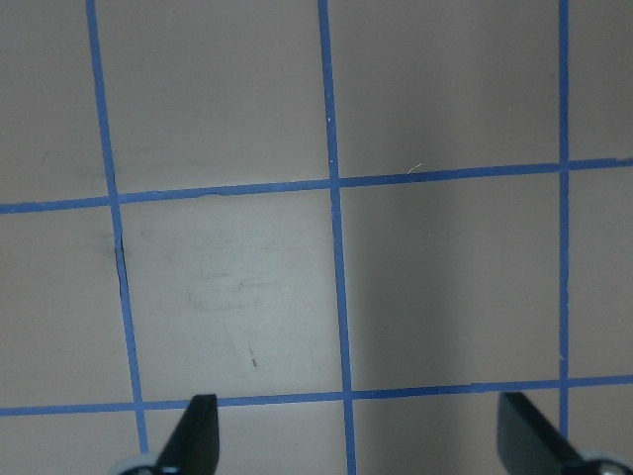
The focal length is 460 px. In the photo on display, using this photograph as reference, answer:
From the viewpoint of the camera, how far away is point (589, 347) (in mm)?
501

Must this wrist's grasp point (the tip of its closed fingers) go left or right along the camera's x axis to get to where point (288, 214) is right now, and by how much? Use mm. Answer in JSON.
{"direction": "left", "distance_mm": 47}

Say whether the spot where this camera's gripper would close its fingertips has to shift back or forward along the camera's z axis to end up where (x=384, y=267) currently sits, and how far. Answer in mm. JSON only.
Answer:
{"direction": "forward", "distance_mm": 337}

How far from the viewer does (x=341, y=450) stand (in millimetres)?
525

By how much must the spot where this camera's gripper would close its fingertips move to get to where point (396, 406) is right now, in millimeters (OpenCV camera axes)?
(73, 133, 356)

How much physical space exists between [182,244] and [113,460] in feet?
0.893

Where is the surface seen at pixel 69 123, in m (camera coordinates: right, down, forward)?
(-0.268, -0.121, 0.487)

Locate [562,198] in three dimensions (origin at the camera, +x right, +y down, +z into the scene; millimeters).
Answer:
(254, -40, 482)

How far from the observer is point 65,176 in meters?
0.494

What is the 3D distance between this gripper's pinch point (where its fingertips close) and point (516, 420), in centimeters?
5.3

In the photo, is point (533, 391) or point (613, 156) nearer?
point (613, 156)

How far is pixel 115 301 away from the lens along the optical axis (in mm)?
510

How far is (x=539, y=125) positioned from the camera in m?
0.473

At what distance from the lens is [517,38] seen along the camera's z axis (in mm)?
463

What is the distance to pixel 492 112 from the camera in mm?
473

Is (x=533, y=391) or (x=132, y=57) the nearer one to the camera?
(x=132, y=57)

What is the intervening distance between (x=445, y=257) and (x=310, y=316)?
161 mm

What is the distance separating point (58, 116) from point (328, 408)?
434mm

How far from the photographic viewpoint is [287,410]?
1.709 feet

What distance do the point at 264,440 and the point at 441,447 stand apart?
7.97 inches

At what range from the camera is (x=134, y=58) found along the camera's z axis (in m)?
0.477

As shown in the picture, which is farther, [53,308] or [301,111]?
[53,308]

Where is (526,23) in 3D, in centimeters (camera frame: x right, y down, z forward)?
(20.8, -21.6, 46.1)

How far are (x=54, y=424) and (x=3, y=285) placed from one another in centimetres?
17.1

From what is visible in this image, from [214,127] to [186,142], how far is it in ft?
0.111
